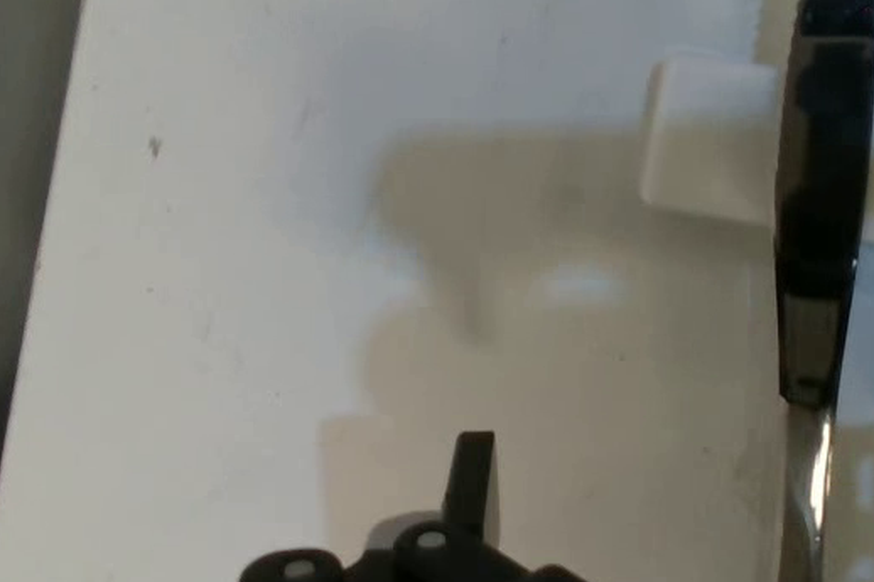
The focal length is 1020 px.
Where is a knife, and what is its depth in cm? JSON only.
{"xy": [825, 135], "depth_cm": 18.5}
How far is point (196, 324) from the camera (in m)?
0.252
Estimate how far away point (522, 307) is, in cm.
23.4
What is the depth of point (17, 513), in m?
0.271
